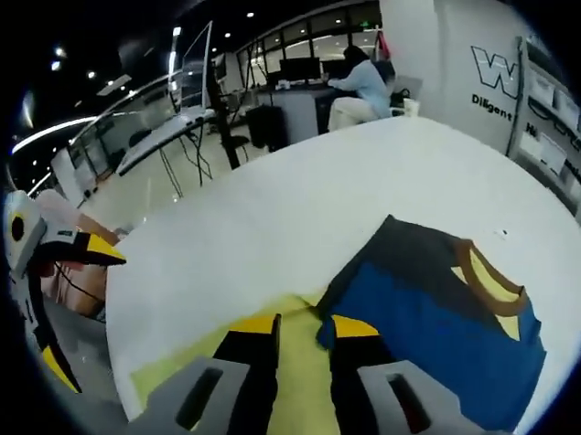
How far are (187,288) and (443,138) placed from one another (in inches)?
29.30

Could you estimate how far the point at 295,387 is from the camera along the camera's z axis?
0.362 ft

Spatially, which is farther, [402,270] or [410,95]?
[410,95]

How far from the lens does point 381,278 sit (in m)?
0.165

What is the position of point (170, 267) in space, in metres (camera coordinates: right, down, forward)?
(-0.166, 0.066, 0.224)

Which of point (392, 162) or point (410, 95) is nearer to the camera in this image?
point (392, 162)

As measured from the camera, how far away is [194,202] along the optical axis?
13.10 inches

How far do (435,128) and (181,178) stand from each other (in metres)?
2.629

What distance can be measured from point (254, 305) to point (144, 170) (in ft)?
15.017

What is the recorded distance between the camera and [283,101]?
194.3cm

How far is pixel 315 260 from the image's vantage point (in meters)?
0.203

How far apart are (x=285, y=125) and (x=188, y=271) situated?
2270 millimetres

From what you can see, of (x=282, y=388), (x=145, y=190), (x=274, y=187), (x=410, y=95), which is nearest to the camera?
(x=282, y=388)

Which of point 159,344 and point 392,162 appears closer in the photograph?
point 159,344

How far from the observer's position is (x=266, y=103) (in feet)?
7.130

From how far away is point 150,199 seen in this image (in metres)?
2.133

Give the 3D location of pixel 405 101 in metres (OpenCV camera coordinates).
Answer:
(0.440, -0.463, 0.558)

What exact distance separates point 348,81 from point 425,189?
172.8cm

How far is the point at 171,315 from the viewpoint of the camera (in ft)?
0.560

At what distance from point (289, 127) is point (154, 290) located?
2254 millimetres

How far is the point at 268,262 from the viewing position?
211mm

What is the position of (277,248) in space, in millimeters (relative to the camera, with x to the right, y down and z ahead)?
(-15, 36, 224)

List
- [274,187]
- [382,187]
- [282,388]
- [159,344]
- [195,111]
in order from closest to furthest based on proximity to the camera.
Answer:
[282,388], [159,344], [382,187], [274,187], [195,111]
